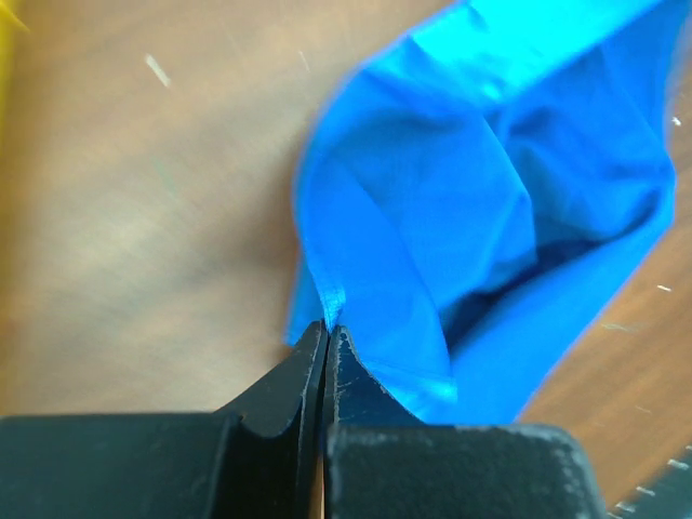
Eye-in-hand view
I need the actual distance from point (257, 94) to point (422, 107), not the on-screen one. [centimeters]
Close to 10.3 cm.

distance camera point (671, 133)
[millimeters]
Close to 345 mm.

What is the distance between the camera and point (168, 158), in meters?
Approximately 0.254 m.

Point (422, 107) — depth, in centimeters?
26.1 cm from the camera.

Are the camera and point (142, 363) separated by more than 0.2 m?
Yes.

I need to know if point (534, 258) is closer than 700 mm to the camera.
Yes.

